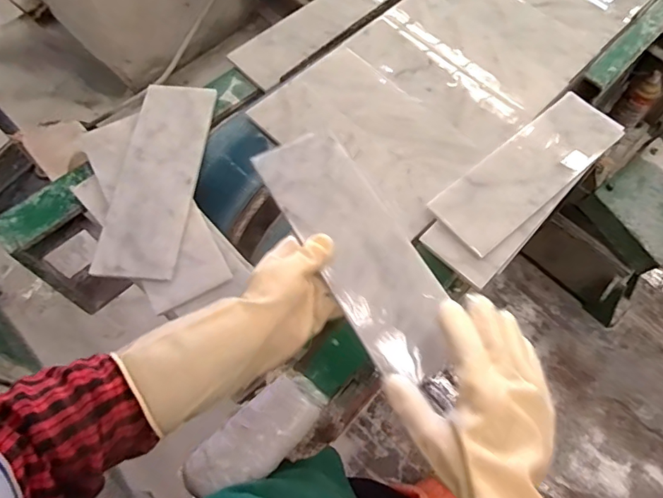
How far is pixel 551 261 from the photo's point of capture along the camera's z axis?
47.65 inches

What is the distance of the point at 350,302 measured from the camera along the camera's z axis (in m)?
0.473

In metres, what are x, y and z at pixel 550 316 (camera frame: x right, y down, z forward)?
(0.632, 0.194, 1.350)

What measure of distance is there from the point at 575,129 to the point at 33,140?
0.836 metres

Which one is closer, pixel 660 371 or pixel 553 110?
pixel 553 110

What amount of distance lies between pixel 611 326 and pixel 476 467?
1.201 meters

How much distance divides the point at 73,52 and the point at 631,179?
176.3 cm

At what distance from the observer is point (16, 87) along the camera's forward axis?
162.9 centimetres

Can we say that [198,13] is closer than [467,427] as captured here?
No

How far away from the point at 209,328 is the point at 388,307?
172 mm

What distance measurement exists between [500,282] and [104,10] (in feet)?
4.523

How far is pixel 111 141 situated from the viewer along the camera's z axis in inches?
27.11

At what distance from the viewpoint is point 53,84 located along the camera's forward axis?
1.658 m

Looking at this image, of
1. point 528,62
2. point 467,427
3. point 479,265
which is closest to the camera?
point 467,427

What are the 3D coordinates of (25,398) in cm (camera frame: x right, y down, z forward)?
(-21.3, 10.4, 34.7)

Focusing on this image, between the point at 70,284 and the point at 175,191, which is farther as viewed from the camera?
the point at 70,284

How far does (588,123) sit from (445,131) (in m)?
0.202

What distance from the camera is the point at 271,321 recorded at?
16.48 inches

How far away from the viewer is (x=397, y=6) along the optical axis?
0.797 m

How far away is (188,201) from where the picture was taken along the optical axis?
2.097 ft

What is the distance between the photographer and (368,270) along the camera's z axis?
48.7 cm

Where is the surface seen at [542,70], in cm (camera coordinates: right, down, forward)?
(33.0, -27.8, 73.6)

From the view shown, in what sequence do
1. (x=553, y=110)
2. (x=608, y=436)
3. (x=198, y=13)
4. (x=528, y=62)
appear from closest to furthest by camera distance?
(x=553, y=110), (x=528, y=62), (x=608, y=436), (x=198, y=13)
